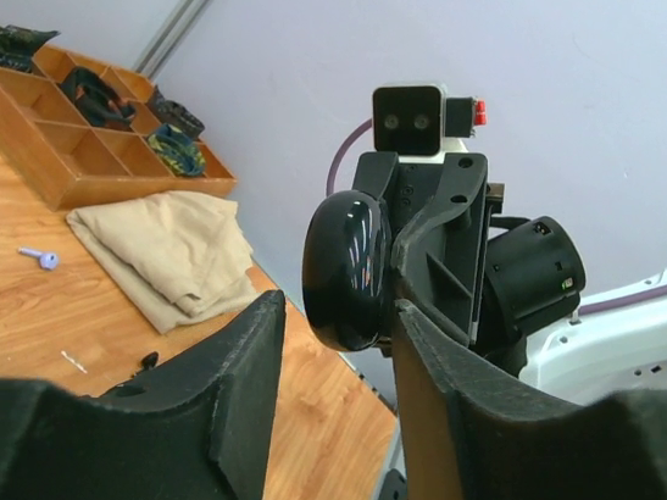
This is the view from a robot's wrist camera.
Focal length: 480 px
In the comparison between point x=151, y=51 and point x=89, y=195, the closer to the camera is point x=89, y=195.
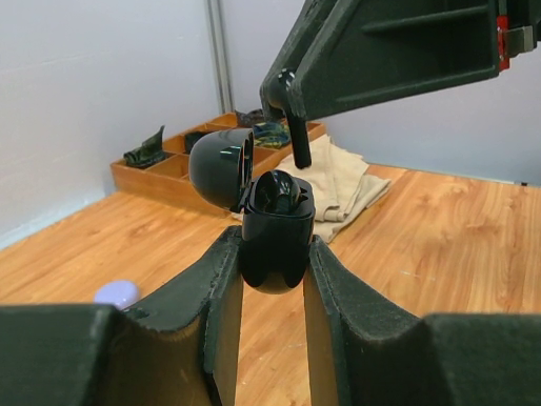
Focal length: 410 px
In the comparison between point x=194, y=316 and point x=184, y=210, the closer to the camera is point x=194, y=316.
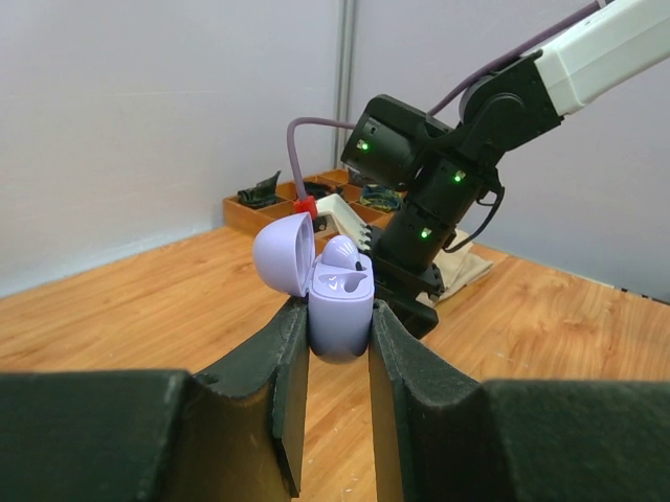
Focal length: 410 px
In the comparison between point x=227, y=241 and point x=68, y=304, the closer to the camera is point x=68, y=304.
